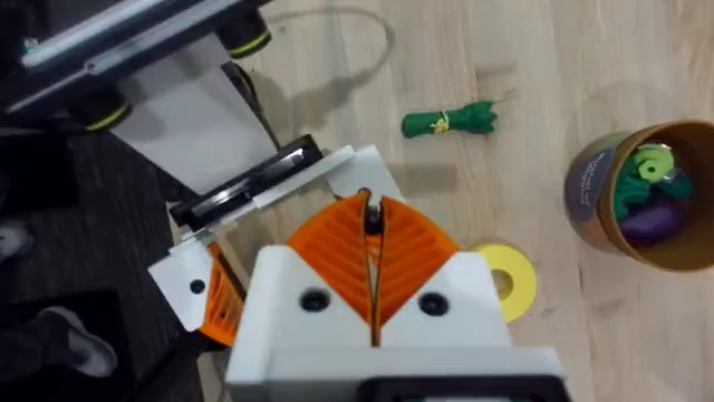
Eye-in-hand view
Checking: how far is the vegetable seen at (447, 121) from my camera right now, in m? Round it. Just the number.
0.43
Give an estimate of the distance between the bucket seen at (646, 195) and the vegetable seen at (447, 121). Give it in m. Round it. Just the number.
0.21
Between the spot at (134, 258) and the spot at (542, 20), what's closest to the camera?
spot at (542, 20)
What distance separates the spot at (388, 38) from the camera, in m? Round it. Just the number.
0.45
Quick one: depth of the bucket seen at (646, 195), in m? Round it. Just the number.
0.41
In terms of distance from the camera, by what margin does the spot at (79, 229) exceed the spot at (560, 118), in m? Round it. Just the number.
0.80
